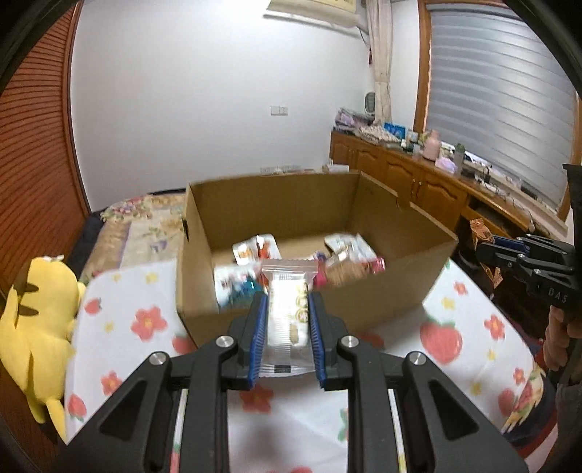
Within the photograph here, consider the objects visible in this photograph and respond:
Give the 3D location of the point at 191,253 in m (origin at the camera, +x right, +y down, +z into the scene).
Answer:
(-0.096, 0.012, 0.207)

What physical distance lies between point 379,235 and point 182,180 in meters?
1.938

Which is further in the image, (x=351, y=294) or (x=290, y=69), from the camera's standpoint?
(x=290, y=69)

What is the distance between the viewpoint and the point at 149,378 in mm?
50

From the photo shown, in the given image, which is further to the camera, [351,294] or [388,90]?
[388,90]

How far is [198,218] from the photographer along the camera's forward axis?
30.7 cm

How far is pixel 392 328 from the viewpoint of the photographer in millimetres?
260

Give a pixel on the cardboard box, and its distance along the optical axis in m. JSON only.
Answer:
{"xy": [400, 287], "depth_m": 0.209}

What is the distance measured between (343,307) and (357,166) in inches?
77.48

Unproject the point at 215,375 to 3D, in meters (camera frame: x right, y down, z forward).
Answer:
(-0.022, 0.040, 0.056)

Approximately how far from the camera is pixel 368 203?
0.386m

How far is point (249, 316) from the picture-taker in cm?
9.0

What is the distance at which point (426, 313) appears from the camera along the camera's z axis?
0.912 feet

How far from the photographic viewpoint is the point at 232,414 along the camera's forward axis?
16.6 centimetres

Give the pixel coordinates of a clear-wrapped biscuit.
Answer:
(287, 309)

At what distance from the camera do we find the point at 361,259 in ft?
1.134

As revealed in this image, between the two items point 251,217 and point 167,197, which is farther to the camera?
point 167,197

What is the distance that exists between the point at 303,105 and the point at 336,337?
2.239m

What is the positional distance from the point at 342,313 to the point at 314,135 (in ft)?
7.332
